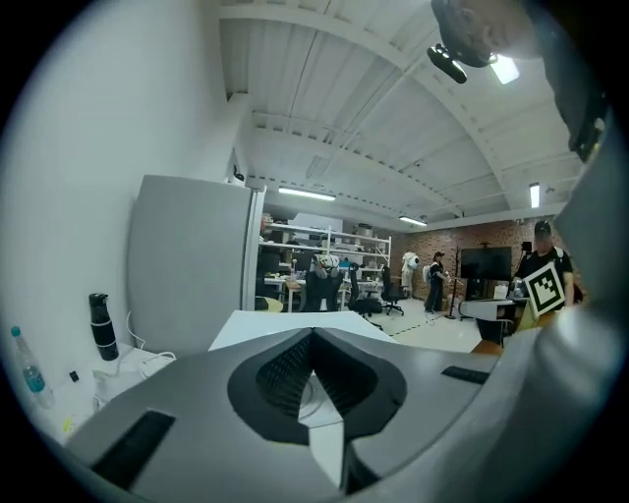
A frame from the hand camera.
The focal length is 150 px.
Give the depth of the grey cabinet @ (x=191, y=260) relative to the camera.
0.5 metres.

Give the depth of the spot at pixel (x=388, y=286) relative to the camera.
3.3 metres.

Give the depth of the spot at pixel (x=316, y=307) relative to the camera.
1.9 metres.

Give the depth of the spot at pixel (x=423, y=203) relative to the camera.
3.4 metres.

